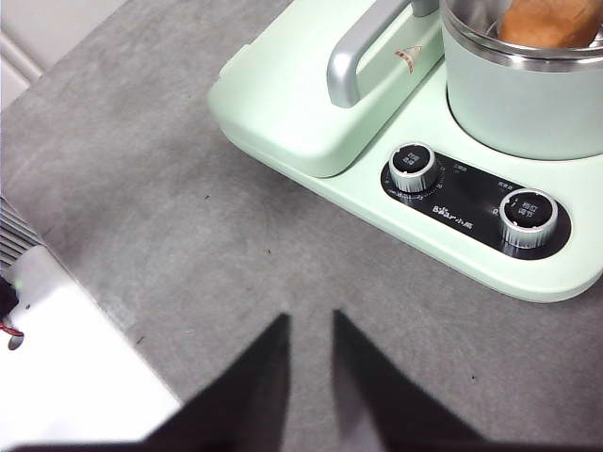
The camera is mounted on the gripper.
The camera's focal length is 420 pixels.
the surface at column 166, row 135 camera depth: 540 millimetres
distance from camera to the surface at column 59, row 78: 703 millimetres
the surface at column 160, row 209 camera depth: 476 millimetres
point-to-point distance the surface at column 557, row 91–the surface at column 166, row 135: 440 millimetres
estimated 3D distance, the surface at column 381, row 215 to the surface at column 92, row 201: 376 millimetres
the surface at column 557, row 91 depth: 245 millimetres
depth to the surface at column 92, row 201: 519 millimetres
